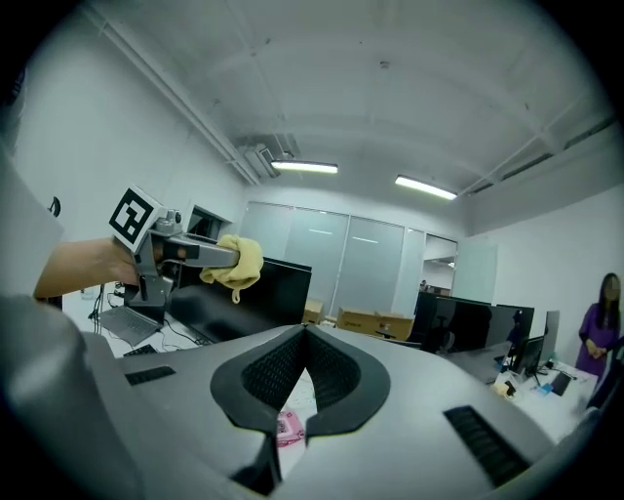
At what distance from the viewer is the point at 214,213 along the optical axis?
8.660 ft

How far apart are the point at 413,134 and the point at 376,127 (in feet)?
2.08

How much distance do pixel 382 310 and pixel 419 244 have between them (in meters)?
1.55

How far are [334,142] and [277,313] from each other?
10.447ft

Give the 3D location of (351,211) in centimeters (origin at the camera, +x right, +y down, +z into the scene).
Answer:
(85.0, -78.5, 290.9)

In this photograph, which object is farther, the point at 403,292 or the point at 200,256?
the point at 403,292

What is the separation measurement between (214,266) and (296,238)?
2.83 metres

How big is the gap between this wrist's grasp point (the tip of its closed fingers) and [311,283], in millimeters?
2836

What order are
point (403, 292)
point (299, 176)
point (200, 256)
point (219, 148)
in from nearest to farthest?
point (200, 256), point (219, 148), point (403, 292), point (299, 176)

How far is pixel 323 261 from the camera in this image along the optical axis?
2882mm

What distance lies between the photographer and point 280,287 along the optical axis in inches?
15.83

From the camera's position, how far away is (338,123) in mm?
2025

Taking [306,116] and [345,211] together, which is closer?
[306,116]

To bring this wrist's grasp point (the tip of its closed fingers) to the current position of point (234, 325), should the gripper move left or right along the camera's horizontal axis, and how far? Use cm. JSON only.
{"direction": "left", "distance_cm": 24.6}

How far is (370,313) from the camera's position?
2.22 metres

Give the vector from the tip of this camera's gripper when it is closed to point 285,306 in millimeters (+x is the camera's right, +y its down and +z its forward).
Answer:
(-63, 105, 289)

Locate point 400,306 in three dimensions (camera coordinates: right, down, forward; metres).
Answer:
(1.808, 1.131, 2.585)

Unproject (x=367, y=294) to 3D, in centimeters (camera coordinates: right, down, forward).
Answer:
(111.1, 87.1, 270.3)

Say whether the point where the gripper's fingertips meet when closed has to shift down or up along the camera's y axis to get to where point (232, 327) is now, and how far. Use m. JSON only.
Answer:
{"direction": "down", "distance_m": 0.211}

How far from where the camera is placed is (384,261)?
2.72m

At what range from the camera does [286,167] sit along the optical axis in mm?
2413

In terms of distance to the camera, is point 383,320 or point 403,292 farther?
point 403,292

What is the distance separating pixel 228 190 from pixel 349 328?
3.57 m

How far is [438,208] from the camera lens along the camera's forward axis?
2638 millimetres

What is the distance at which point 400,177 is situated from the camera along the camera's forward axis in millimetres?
1996

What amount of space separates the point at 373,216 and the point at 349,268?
1.17 meters

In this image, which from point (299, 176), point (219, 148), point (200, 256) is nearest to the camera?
point (200, 256)
